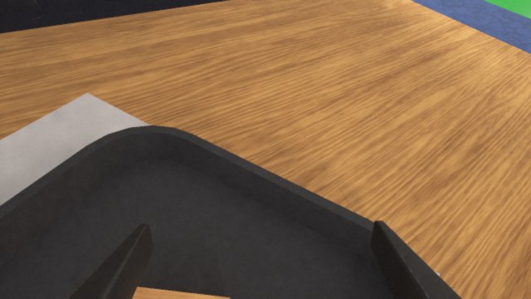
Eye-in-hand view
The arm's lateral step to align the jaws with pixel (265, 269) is 2 millimeters to the right.
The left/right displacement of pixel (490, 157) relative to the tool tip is 244 millimeters to the right.
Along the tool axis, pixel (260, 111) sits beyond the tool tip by 208 millimeters.
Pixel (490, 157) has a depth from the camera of 315 millimeters.
